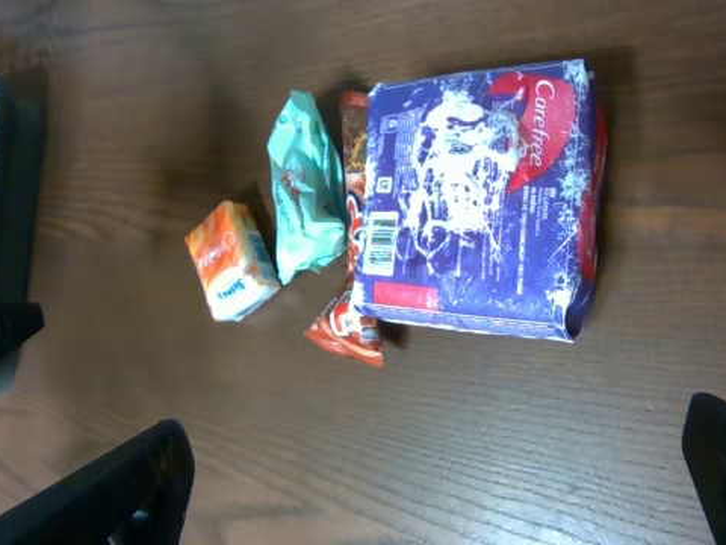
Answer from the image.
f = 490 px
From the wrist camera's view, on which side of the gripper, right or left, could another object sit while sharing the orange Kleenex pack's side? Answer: left
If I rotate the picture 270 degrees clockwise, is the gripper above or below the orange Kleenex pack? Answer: above
